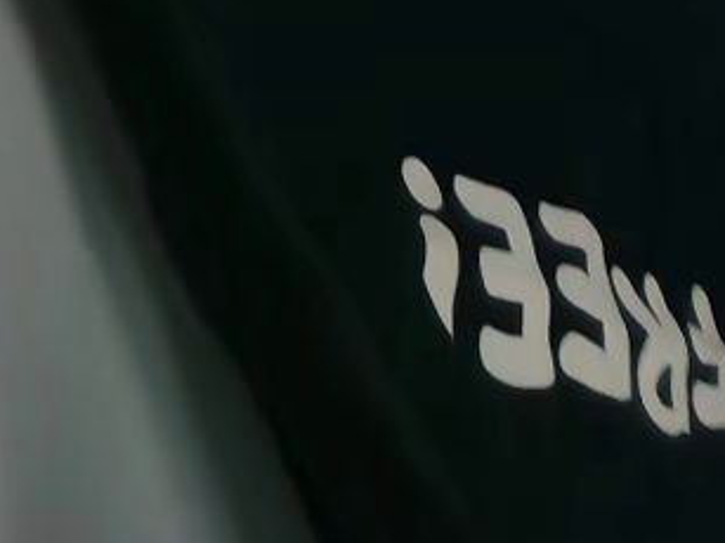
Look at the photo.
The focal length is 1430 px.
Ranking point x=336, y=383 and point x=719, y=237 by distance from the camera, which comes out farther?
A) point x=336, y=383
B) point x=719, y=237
B)
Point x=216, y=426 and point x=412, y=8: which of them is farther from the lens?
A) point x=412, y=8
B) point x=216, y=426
A)
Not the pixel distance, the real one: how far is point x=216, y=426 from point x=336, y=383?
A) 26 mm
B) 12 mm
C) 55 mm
A)
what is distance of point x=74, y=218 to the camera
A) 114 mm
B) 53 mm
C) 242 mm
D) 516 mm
C)
